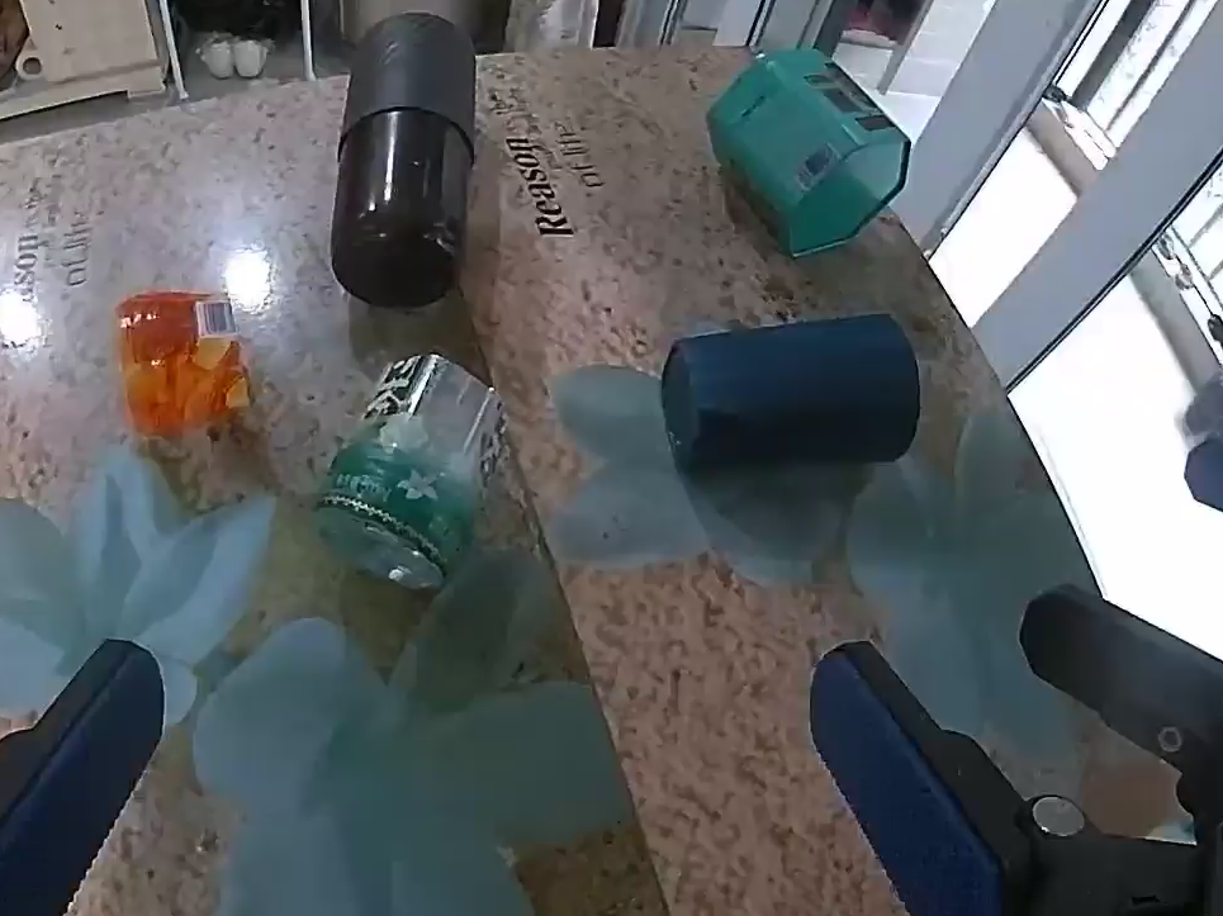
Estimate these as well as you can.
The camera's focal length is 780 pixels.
> Would a ruler show the black cylinder at 404,147 as wider than 9 cm?
No.
